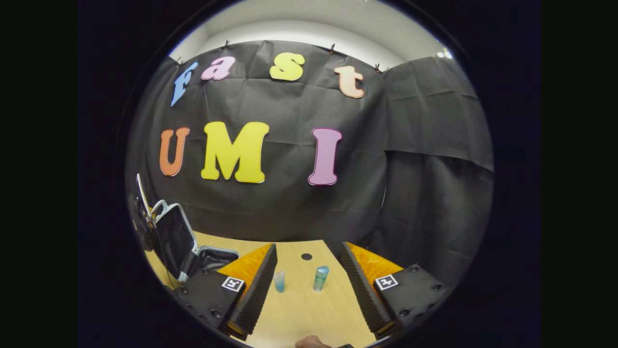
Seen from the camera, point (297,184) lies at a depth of 778 millimetres.
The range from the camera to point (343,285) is 519 millimetres.
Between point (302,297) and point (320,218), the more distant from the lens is point (320,218).
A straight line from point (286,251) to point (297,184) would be 388 millimetres long.
